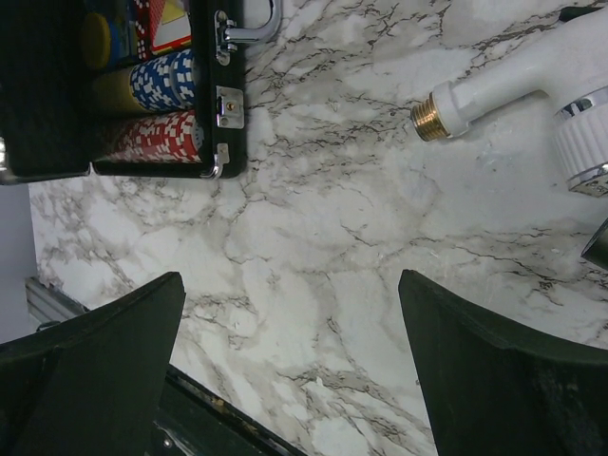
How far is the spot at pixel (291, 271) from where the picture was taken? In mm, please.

Approximately 287 mm

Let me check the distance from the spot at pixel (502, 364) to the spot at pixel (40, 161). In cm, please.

Approximately 40.7 cm

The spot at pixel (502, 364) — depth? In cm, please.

Approximately 7.2 cm

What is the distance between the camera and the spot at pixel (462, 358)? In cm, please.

Approximately 9.0 cm

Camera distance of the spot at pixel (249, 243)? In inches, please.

Approximately 12.3 in

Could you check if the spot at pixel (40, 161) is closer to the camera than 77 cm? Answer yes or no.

Yes

